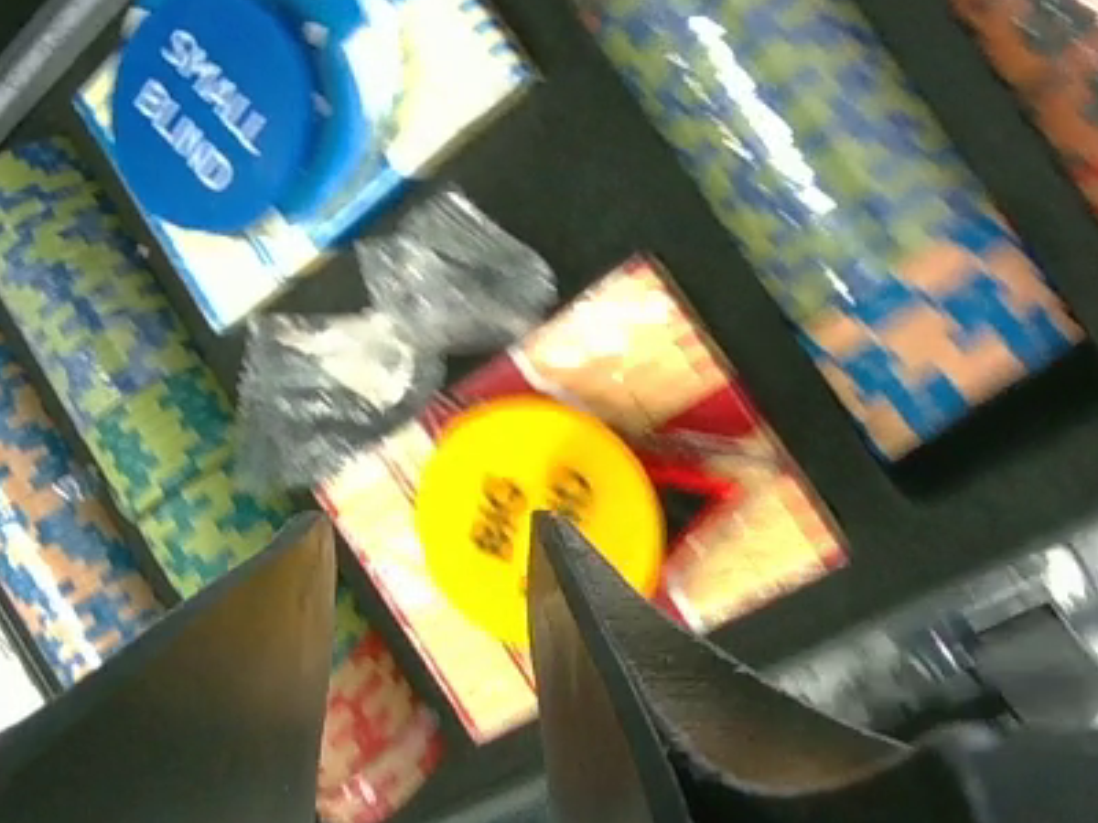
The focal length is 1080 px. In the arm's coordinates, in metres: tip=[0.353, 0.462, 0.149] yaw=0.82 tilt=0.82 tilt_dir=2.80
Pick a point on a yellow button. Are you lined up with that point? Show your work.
Yellow button: pixel (522, 454)
Where the gripper would land if lowered vertically: (546, 468)
Error right in the image ≈ -0.005 m
Error up in the image ≈ 0.002 m
Image right, in the arm's axes = (cos(yaw), sin(yaw)) = (cos(0.82), sin(0.82)) = (0.682, 0.731)
Image up, in the arm's axes = (-sin(yaw), cos(yaw)) = (-0.731, 0.682)
Move = error right × image right + error up × image up = -0.005 × (0.682, 0.731) + 0.002 × (-0.731, 0.682) = (-0.005, -0.002) m
Goal = tip + move = (0.353, 0.462) + (-0.005, -0.002) = (0.348, 0.460) m
Distance to move = √((-0.005)² + (-0.002)²) = 0.005 m
Lined up (within 0.02 m)? 0.005 < 0.02, so yes
